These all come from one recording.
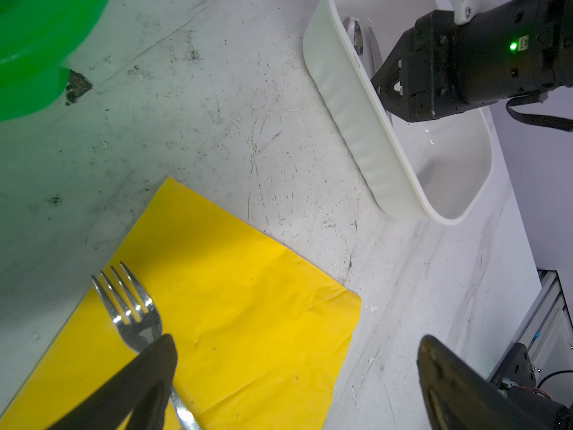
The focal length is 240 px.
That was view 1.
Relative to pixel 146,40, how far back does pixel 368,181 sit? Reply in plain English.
Pixel 368,181 is more remote from the camera than pixel 146,40 by 7.0 cm.
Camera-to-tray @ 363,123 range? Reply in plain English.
Seen from the camera, the tray @ 363,123 lies at a depth of 21.4 cm.
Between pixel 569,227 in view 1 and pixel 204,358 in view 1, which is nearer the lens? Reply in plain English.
Looking at pixel 204,358 in view 1 and pixel 569,227 in view 1, the camera sits closer to pixel 204,358 in view 1.
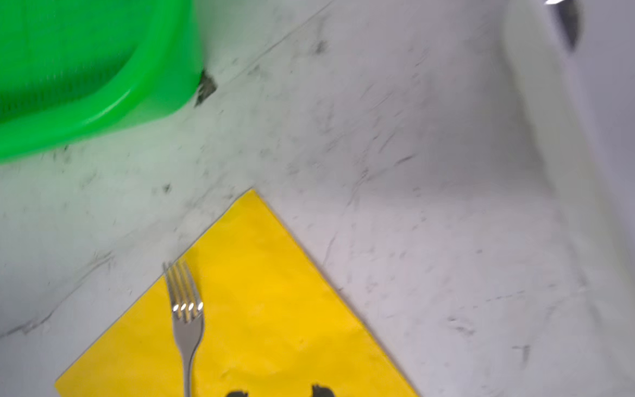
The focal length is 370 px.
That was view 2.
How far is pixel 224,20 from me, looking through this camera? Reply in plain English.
Pixel 224,20 lies at roughly 25.1 cm from the camera.
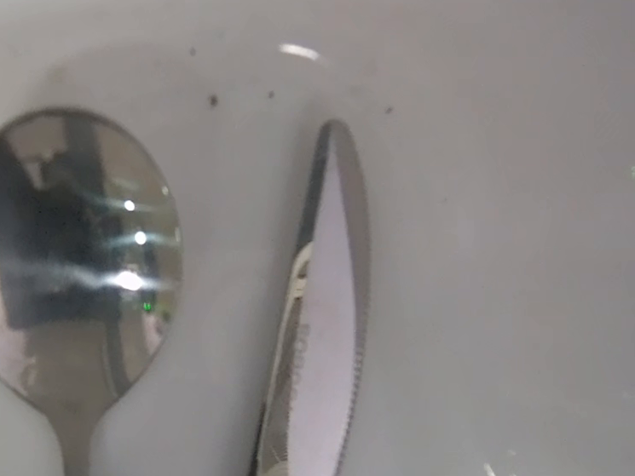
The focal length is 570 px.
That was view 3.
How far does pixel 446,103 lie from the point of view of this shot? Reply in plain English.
From the viewpoint of this photo, pixel 446,103 is 10.9 cm away.
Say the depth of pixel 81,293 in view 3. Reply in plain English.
The estimated depth of pixel 81,293 in view 3 from the camera is 8.1 cm.
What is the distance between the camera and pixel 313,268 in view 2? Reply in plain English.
Pixel 313,268 in view 2 is at a depth of 22.6 cm.
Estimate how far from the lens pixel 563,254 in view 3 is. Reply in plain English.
The z-distance from the camera to pixel 563,254 in view 3 is 11.9 cm.
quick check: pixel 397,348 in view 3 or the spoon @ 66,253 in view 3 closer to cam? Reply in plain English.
Looking at pixel 397,348 in view 3 and the spoon @ 66,253 in view 3, the camera sits closer to the spoon @ 66,253 in view 3.
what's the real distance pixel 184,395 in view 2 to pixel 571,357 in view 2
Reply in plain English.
Taking depth into account, pixel 184,395 in view 2 and pixel 571,357 in view 2 are 22.4 cm apart.
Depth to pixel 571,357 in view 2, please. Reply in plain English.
The camera is separated from pixel 571,357 in view 2 by 21.0 cm.
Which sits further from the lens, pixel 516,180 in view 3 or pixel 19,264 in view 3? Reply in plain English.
In terms of distance to the camera, between pixel 19,264 in view 3 and pixel 516,180 in view 3 the larger belongs to pixel 516,180 in view 3.
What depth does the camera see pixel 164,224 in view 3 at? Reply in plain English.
The range from the camera to pixel 164,224 in view 3 is 8.8 cm.
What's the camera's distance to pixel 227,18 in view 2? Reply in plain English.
Pixel 227,18 in view 2 has a depth from the camera of 25.1 cm.
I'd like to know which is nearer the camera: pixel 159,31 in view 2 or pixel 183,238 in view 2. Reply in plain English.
Weighing pixel 159,31 in view 2 against pixel 183,238 in view 2 for camera distance, the nearer is pixel 159,31 in view 2.
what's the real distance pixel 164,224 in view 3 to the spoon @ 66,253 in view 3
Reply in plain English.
The straight-line distance between pixel 164,224 in view 3 and the spoon @ 66,253 in view 3 is 1.6 cm.
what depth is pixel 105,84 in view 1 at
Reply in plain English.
Pixel 105,84 in view 1 is at a depth of 17.2 cm.
